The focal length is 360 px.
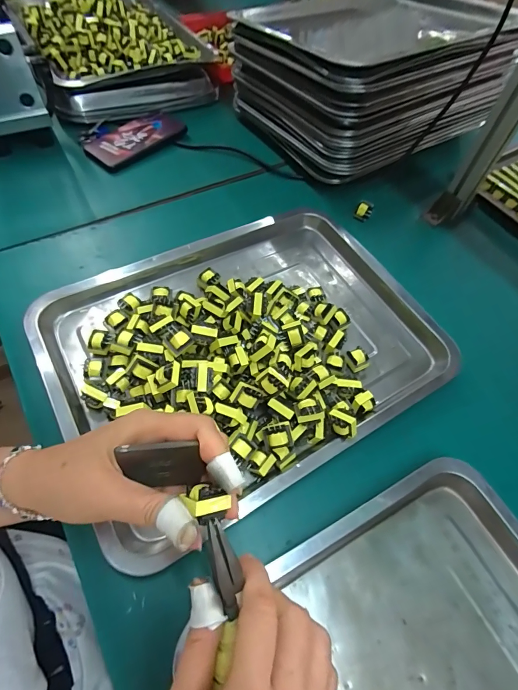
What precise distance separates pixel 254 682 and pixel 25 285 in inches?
16.90

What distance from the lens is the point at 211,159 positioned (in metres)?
0.576

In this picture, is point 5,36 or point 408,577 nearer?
point 408,577

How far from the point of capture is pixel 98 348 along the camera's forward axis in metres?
0.363

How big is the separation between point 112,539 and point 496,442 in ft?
1.428

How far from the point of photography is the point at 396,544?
12.01 inches

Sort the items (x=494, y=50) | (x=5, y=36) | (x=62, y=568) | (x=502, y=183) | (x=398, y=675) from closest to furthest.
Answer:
(x=398, y=675) < (x=62, y=568) < (x=5, y=36) < (x=494, y=50) < (x=502, y=183)

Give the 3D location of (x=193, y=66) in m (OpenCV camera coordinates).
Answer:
(-0.116, -0.495, 0.641)

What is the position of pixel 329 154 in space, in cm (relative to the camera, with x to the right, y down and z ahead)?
(9.8, -26.4, 49.8)

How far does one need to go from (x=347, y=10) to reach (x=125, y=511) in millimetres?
816

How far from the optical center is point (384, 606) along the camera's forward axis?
0.281m

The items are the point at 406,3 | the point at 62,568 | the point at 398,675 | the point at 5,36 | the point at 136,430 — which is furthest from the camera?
the point at 406,3

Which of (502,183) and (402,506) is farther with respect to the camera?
(502,183)

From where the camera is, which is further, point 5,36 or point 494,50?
point 494,50

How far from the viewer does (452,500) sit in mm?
326

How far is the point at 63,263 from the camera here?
434 mm

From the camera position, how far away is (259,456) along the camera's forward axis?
31.0 centimetres

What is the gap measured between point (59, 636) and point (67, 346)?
0.834 feet

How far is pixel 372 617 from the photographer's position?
0.277 meters

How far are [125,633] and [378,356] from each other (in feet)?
1.099

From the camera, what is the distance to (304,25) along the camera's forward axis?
603 mm

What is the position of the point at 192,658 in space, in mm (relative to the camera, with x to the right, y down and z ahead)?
(-34, 158, 182)

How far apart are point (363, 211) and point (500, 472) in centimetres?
38.1
